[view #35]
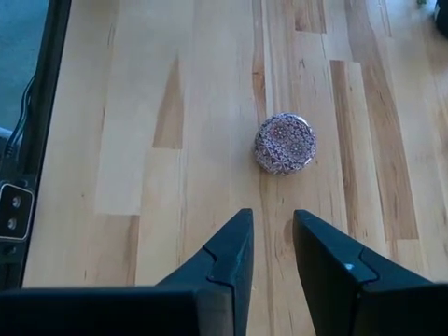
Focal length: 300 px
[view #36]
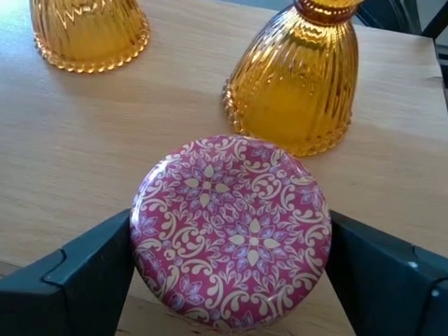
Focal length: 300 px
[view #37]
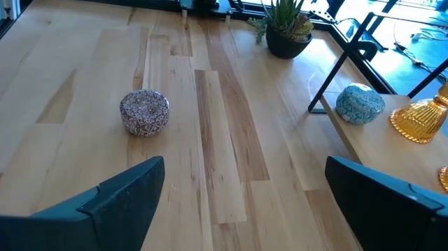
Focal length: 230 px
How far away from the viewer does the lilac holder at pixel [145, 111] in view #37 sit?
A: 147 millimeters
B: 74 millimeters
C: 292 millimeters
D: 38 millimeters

C: 292 millimeters

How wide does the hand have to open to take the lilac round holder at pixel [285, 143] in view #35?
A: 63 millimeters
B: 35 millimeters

A: 63 millimeters

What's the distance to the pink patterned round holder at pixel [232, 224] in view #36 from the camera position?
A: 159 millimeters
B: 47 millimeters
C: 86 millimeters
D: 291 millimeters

C: 86 millimeters

